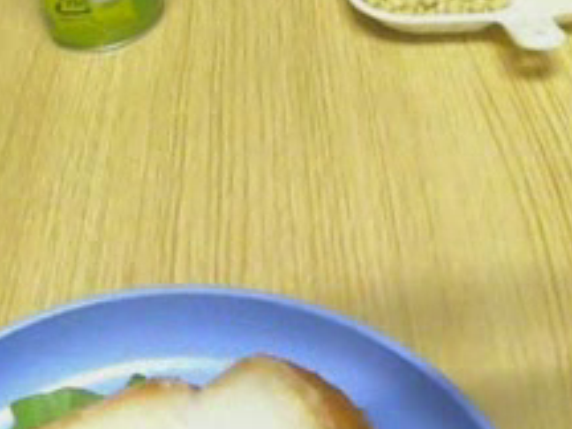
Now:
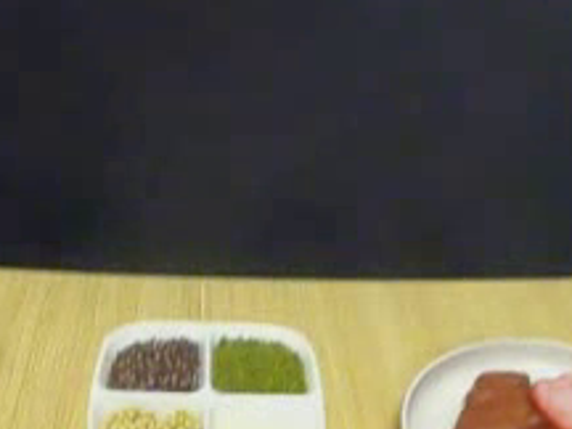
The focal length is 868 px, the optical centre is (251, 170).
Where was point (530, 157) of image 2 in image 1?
out of view
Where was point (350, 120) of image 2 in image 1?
out of view
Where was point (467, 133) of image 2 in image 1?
out of view
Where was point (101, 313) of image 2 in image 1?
out of view
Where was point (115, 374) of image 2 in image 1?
out of view
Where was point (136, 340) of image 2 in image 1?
out of view
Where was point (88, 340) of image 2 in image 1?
out of view
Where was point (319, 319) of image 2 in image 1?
out of view
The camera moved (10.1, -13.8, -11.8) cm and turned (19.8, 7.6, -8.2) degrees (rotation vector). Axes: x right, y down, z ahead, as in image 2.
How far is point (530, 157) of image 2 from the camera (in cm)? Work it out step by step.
Match in image 1: out of view, so can't triangulate
Estimated depth ≈ 76.2 cm
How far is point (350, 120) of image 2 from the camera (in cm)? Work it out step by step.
Match in image 1: out of view, so can't triangulate
Estimated depth ≈ 75.0 cm
